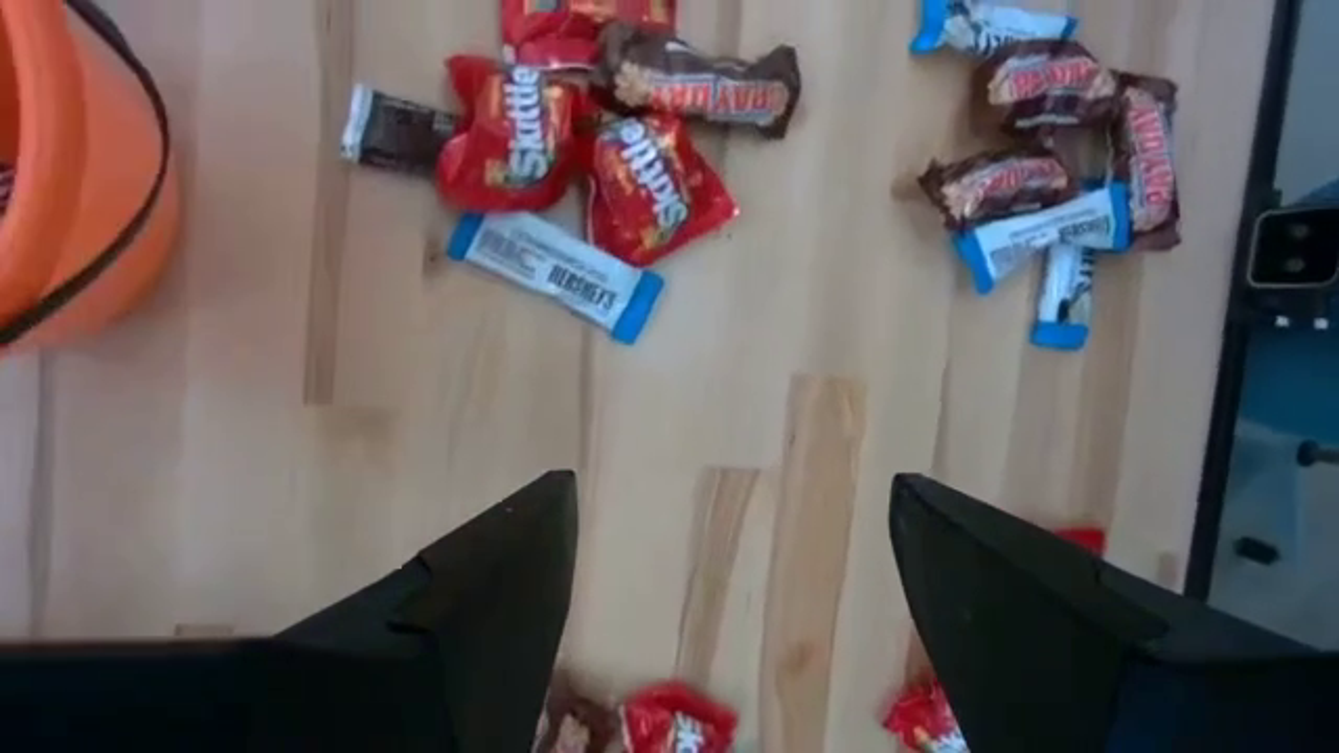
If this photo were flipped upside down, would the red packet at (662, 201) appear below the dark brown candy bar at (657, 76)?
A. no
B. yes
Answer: A. no
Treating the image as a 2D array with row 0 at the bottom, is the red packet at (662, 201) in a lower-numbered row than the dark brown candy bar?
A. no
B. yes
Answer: B. yes
